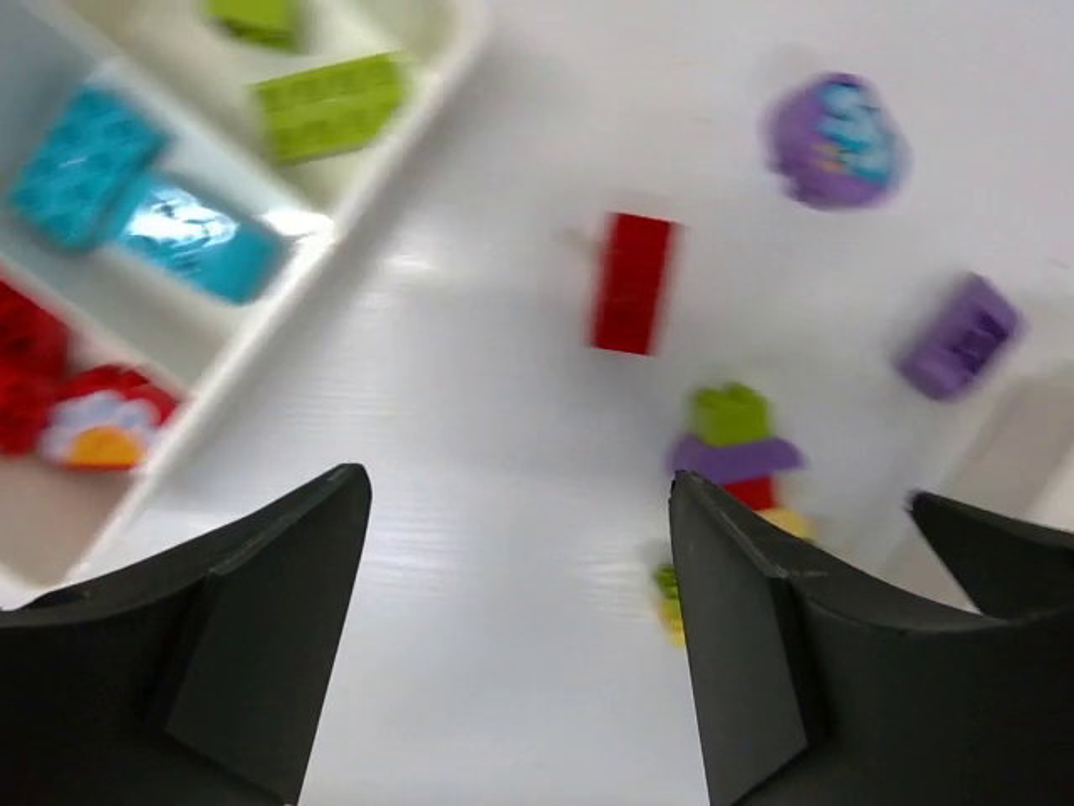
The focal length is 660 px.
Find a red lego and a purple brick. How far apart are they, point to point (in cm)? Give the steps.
Red lego: pixel (640, 242), depth: about 30.6 cm
Purple brick: pixel (979, 323), depth: about 33.8 cm
Gap in the image plane: about 18.4 cm
Depth gap = 33.8 - 30.6 = 3.2 cm
Straight-line distance = sqrt(gap in the image plane^2 + depth gap^2) = sqrt(18.4^2 + 3.2^2) = 18.7 cm
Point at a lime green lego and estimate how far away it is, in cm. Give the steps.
Location: (729, 415)
Opposite edges: (690, 421), (768, 409)
Size in the image = sqrt((768 - 690)^2 + (421 - 409)^2) = 79 px
Real size: about 3.8 cm
Depth = focal length * real size / size in the image = 660 * 3.8 / 79 = 31.7 cm
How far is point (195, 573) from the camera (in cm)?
8.5
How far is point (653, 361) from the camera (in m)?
0.341
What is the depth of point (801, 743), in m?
0.071
